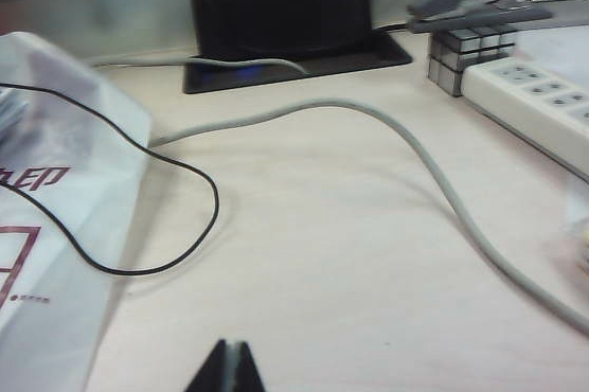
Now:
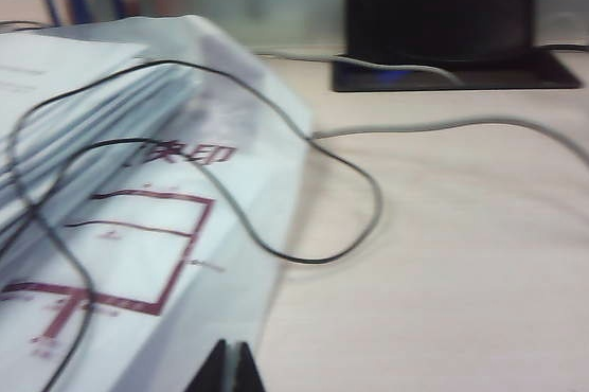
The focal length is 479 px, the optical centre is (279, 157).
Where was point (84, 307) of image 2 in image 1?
out of view
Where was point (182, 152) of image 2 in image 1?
[7, 180]
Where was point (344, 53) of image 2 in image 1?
[198, 54]
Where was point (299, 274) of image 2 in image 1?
[138, 287]
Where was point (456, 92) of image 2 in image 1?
[302, 81]
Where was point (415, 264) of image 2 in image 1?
[254, 255]
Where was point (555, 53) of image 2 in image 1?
[391, 33]
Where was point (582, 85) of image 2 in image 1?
[412, 60]
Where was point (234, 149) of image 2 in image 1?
[66, 169]
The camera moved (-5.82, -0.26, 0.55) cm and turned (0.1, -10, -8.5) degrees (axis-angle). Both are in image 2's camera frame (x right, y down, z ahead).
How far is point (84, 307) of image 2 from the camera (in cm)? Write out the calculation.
In image 1: out of view, so can't triangulate
Estimated depth: about 25.7 cm
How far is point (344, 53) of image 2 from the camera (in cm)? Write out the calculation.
In image 1: (198, 54)
Lens distortion: small
With the camera's turn undone = (198, 54) rotated by (-0.1, 10, 8.5) degrees = (298, 51)
Disparity in x = 298 - 344 = -46 px
Pixels from centre = 298 - 279 = 19 px
Depth = (focal length * move right - pixels from centre * move ahead) / disparity = (479 * (-5.82) - 19 * 0.55) / (-46) = (-2787.78 - 10.45) / (-46) = -2798.23 / (-46) = 60.8 cm
